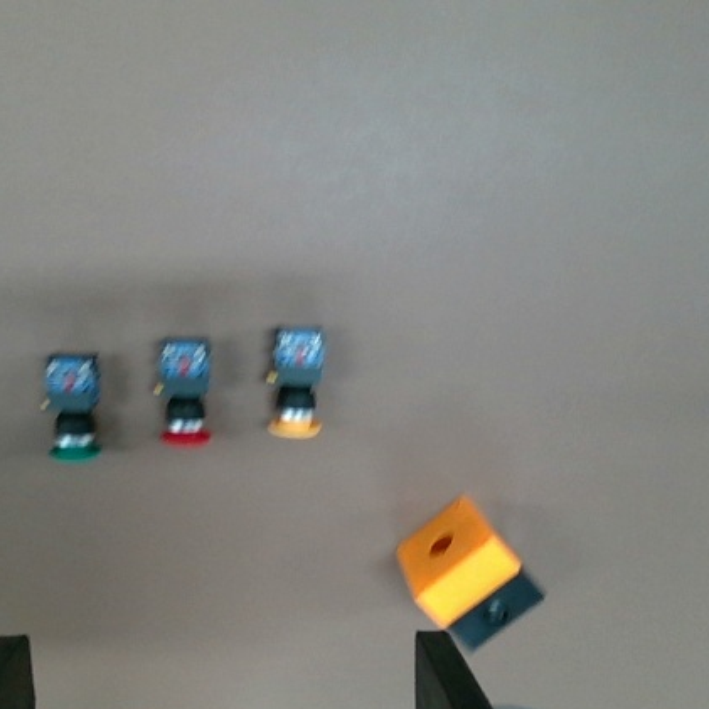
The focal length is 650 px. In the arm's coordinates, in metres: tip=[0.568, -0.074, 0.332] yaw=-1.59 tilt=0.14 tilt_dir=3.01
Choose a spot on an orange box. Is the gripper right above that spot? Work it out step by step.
Orange box: pixel (455, 559)
Where the gripper would land: (255, 369)
Offset right in the picture ≈ 0.145 m
Offset up in the picture ≈ -0.128 m
Picture right, in the arm's axes = (cos(yaw), sin(yaw)) = (cos(-1.59), sin(-1.59)) = (-0.019, -1.000)
Picture up, in the arm's axes = (-sin(yaw), cos(yaw)) = (1.000, -0.019)
Move = offset right * picture right + offset up * picture up = 0.145 * (-0.019, -1.000) + (-0.128) * (1.000, -0.019) = (-0.131, -0.143) m
Target = tip + move = (0.568, -0.074) + (-0.131, -0.143) = (0.437, -0.217) m
Length of the move = sqrt((-0.131)^2 + (-0.143)^2) = 0.194 m
Lined up (within 0.02 m)? 0.194 >= 0.02, so no
